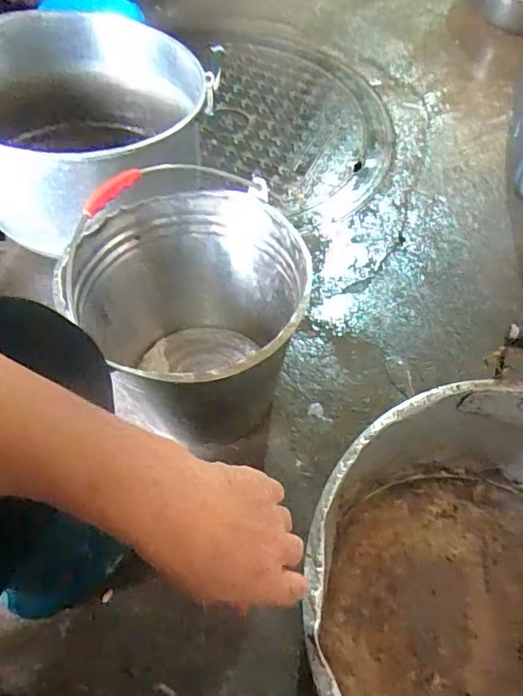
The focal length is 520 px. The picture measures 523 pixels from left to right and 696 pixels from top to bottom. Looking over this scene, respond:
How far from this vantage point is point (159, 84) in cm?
105.8

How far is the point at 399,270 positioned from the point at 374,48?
28.87 inches

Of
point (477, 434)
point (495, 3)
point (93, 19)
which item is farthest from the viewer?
point (495, 3)

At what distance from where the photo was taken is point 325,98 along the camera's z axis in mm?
1420

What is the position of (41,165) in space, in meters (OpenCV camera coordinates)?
(-0.311, -0.258, 0.817)

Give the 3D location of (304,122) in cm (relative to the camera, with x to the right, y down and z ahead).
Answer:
(11.7, -54.8, 133.6)

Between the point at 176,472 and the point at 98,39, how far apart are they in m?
1.014

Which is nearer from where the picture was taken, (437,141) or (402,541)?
(402,541)

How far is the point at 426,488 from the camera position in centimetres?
73.5

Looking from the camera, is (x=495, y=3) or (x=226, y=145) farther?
(x=495, y=3)

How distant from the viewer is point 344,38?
1.405 metres

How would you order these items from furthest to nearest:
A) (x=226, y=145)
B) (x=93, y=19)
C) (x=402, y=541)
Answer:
(x=226, y=145), (x=93, y=19), (x=402, y=541)

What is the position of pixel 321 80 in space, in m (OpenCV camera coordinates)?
(0.168, -0.679, 1.397)

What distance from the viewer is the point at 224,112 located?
1.314 meters

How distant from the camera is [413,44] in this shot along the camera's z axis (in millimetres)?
1432

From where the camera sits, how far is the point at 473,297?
98.0 centimetres

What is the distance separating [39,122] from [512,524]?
1132 mm

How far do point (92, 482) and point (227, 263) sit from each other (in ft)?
1.944

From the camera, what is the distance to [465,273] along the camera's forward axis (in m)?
1.020

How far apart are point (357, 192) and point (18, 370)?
100.2 cm

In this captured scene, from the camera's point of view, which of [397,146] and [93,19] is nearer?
[93,19]

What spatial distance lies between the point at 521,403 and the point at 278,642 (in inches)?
16.74

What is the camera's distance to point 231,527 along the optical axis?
284 millimetres
